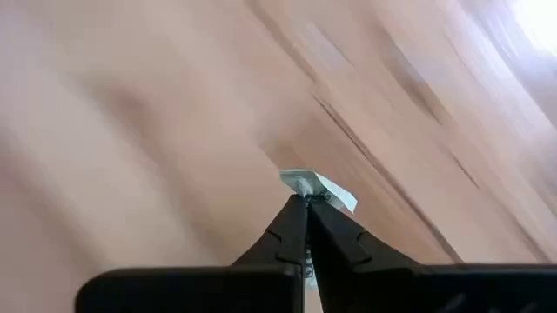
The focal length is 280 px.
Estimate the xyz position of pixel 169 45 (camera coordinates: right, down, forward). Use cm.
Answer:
(-5.5, -5.4, 13.4)

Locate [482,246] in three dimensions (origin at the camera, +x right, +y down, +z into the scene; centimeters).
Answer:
(10.2, 4.6, 14.3)

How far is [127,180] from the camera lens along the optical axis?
0.13m

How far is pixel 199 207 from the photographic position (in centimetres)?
13.3

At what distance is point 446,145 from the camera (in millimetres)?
144

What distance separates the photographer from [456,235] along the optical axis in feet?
0.47

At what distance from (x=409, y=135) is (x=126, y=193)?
14.0cm

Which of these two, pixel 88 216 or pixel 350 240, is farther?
pixel 88 216

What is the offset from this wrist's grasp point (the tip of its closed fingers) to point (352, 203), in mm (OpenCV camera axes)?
(22, 3, 25)

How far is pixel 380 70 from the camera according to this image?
14.2cm

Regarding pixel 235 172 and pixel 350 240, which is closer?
pixel 350 240

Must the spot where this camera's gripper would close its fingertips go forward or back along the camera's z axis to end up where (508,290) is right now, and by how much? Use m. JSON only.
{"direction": "back", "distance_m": 0.074}

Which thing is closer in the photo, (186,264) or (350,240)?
(350,240)

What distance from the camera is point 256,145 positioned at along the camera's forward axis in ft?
0.45

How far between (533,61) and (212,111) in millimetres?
171

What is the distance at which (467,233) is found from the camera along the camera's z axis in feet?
0.47

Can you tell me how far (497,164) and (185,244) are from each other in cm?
16.2

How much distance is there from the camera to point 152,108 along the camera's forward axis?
133 millimetres

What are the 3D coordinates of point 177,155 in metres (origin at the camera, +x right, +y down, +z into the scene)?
(-0.050, -0.001, 0.133)

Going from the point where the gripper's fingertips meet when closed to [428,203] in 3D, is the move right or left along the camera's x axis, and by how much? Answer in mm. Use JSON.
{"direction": "right", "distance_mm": 63}

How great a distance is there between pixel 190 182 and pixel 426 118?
4.80 inches

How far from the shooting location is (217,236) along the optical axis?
0.435 ft

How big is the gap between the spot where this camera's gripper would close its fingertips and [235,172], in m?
0.04

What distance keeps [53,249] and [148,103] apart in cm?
7.9

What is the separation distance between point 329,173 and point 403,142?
41 mm
